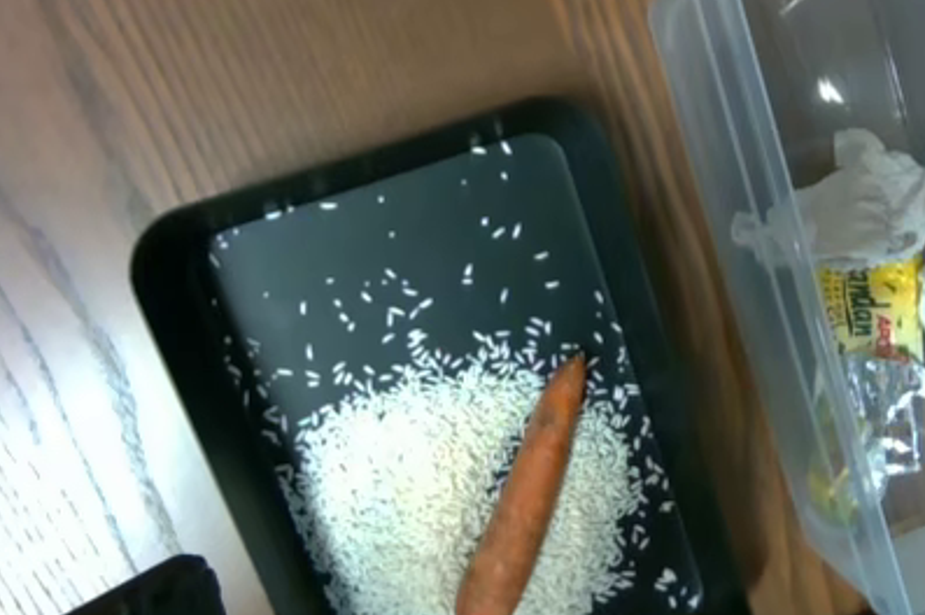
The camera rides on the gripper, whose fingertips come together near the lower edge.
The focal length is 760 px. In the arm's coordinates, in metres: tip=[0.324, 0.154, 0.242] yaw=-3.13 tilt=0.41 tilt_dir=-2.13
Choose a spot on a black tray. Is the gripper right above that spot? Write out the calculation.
Black tray: pixel (285, 243)
Going straight down, the gripper lands at: (443, 337)
Error right in the picture ~ -0.066 m
Error up in the picture ~ 0.042 m
Picture right, in the arm's axes = (cos(yaw), sin(yaw)) = (cos(-3.13), sin(-3.13)) = (-1.000, -0.012)
Picture up, in the arm's axes = (-sin(yaw), cos(yaw)) = (0.012, -1.000)
Move = error right * picture right + error up * picture up = -0.066 * (-1.000, -0.012) + 0.042 * (0.012, -1.000) = (0.067, -0.041) m
Target = tip + move = (0.324, 0.154) + (0.067, -0.041) = (0.391, 0.113) m
Length of the move = sqrt(0.067**2 + (-0.041)**2) = 0.079 m
Lined up (within 0.02 m)? 0.079 >= 0.02, so no
